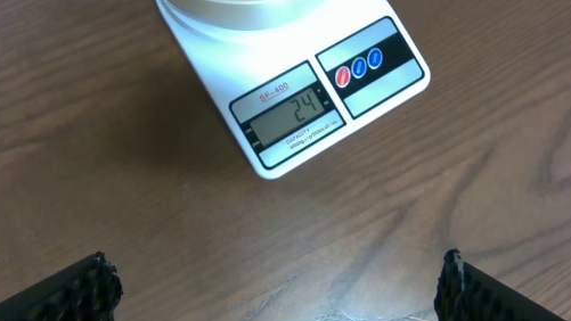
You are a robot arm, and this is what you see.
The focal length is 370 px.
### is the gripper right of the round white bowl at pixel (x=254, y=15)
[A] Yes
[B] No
A

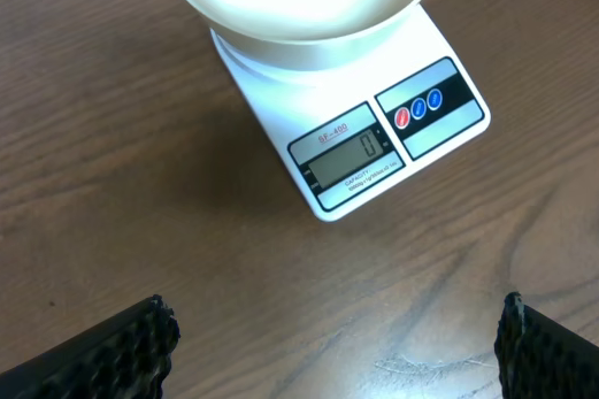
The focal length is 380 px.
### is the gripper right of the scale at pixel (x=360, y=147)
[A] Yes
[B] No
B

